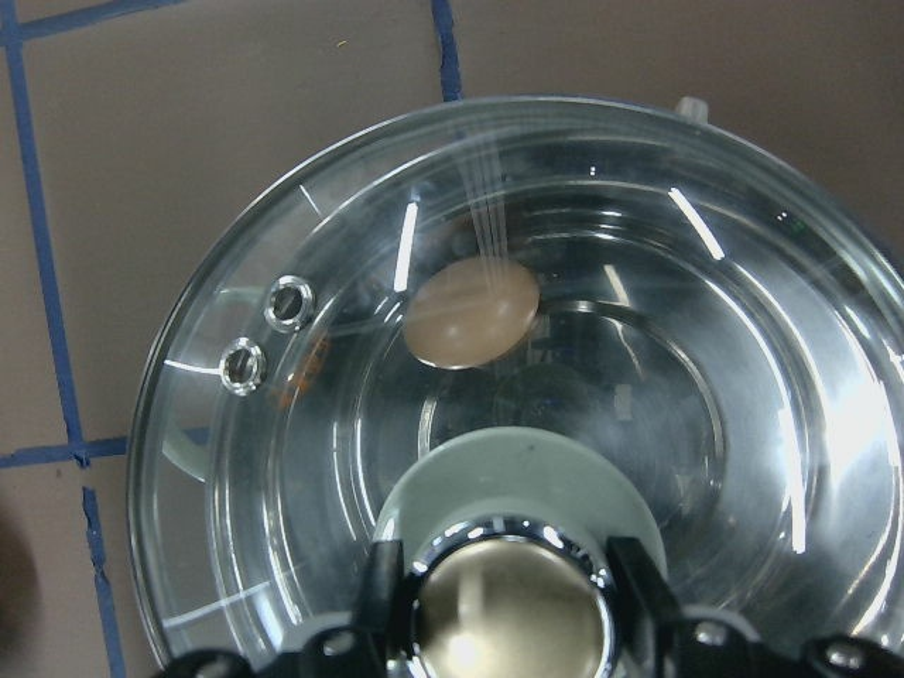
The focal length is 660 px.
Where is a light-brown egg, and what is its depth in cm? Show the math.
Position in the image: (472, 311)
Edges: (407, 344), (536, 280)
Span in the image = sqrt((536 - 407)**2 + (344 - 280)**2) = 144 px
Real span ~ 6.1 cm
Depth = focal length * real span / span in the image = 660 * 6.1 / 144 = 28.0 cm
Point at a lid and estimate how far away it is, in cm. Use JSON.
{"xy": [610, 276], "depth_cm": 25.9}
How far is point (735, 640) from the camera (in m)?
0.109
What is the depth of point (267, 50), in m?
0.345
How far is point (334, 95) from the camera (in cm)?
34.1
